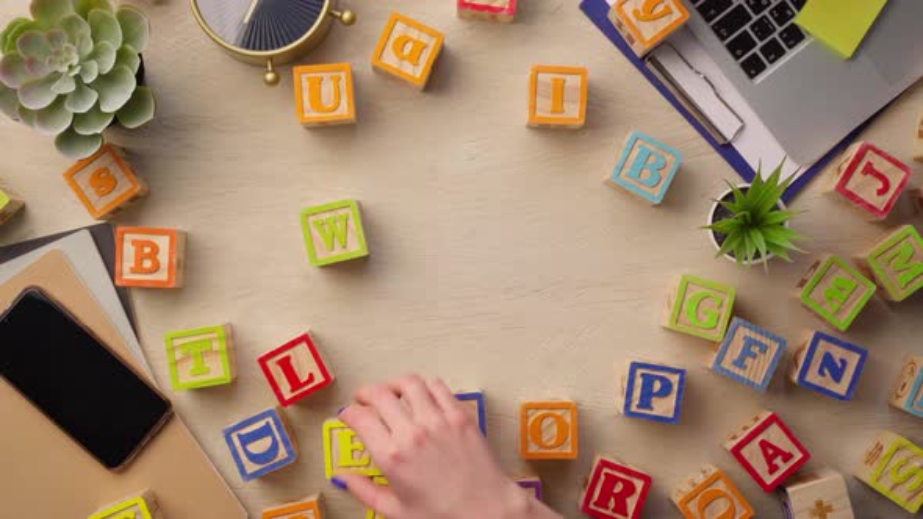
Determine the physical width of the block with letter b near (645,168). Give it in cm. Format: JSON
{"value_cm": 4.5}
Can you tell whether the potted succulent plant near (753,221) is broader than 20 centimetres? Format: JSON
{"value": false}
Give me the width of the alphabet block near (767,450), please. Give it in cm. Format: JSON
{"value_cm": 4.5}
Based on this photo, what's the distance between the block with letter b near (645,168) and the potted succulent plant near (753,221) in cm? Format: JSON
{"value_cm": 8.8}
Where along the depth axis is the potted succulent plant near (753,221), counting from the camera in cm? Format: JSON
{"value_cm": 74.8}
